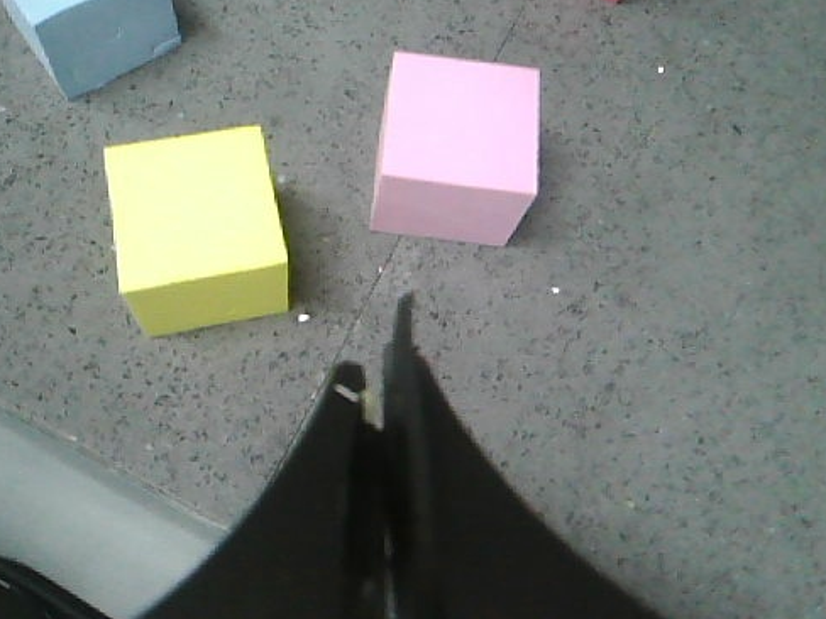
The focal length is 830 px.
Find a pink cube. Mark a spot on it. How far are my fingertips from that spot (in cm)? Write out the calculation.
Where the fingertips would meet: at (387, 425), depth ≈ 11.7 cm
Pink cube: at (459, 139), depth ≈ 33.4 cm
Forward = object depth - fingertip depth = 33.4 - 11.7 = 21.7 cm
Right of the fingertips ≈ 3.5 cm
Down from the fingertips ≈ -5.5 cm
Straight-line distance = √(forward² + right² + down²) = √(21.7² + 3.5² + (-5.5)²) = 22.7 cm
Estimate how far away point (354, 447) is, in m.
0.090
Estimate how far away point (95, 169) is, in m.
0.380
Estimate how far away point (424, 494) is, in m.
0.080
